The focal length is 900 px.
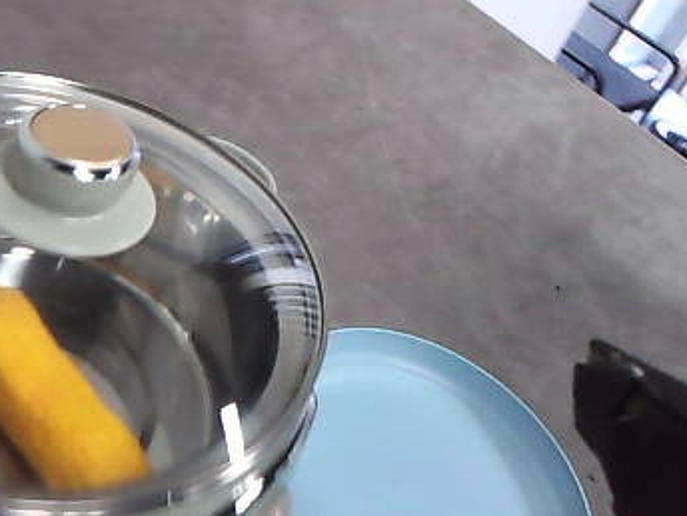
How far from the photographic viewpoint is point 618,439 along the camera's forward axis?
0.104 meters

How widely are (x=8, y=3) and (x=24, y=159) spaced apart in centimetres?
48.7

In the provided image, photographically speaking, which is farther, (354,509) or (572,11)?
(572,11)

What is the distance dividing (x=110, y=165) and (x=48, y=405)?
10.4cm

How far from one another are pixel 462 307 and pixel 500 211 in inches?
5.92

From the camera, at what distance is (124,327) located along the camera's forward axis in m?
0.459

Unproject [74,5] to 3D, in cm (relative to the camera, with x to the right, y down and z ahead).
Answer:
(-23.9, -22.5, 78.0)

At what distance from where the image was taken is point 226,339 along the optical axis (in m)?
0.442

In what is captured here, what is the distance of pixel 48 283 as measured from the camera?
0.443 m

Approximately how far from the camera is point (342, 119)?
808 mm

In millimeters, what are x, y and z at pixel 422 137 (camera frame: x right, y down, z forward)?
(73, -112, 836)

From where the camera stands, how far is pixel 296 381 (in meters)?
0.367

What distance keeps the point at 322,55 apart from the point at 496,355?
0.382 metres

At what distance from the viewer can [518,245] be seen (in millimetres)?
757

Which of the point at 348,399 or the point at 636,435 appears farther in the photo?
the point at 348,399

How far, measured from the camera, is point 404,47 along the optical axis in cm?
97.3

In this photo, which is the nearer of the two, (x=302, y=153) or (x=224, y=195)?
(x=224, y=195)

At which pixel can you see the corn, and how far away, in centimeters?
(42, 391), 36.5 centimeters
